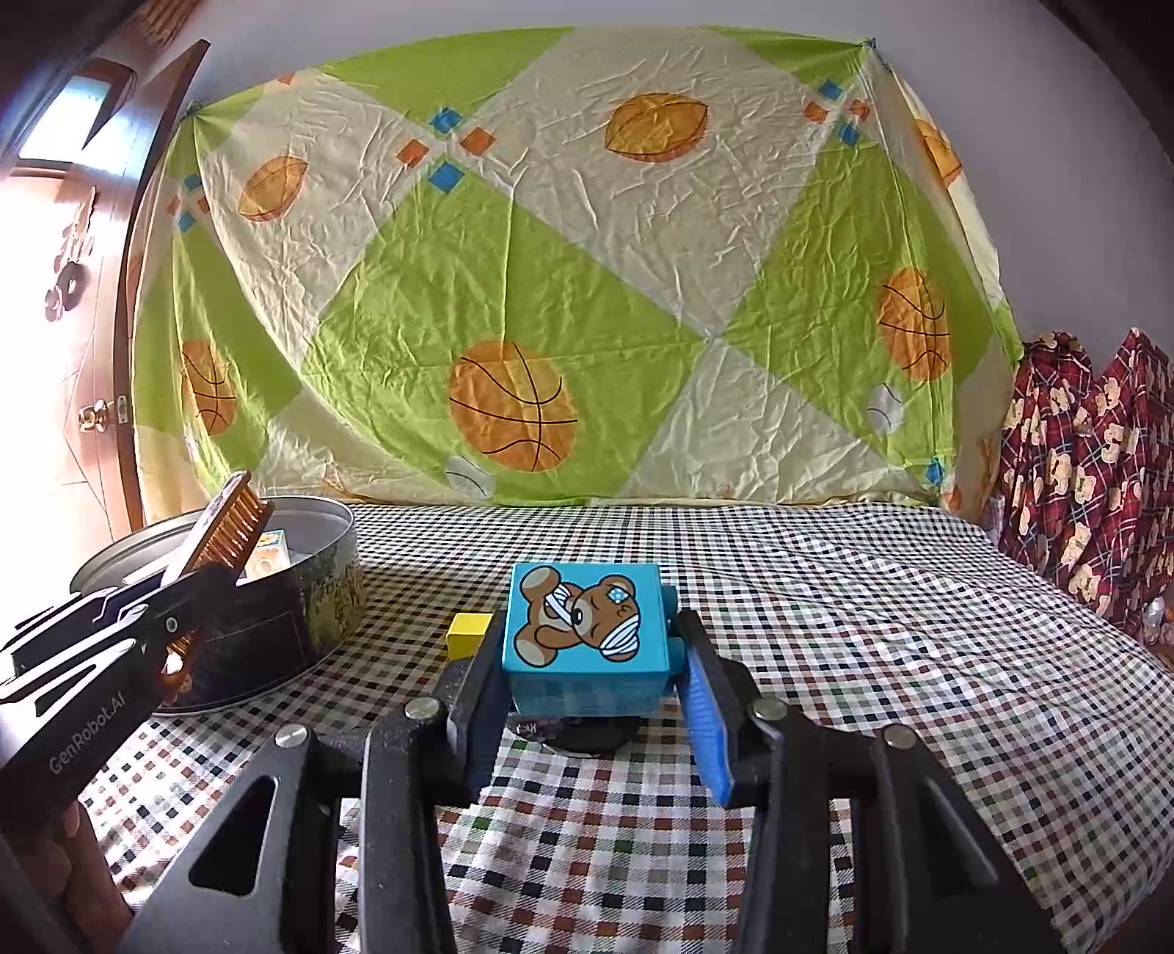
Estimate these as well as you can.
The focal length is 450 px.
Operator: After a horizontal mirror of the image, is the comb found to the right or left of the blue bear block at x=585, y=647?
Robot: Right.
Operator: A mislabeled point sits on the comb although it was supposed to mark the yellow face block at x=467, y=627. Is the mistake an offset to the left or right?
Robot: Left.
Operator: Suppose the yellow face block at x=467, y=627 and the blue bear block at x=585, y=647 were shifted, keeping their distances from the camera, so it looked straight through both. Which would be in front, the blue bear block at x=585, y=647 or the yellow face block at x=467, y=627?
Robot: The blue bear block.
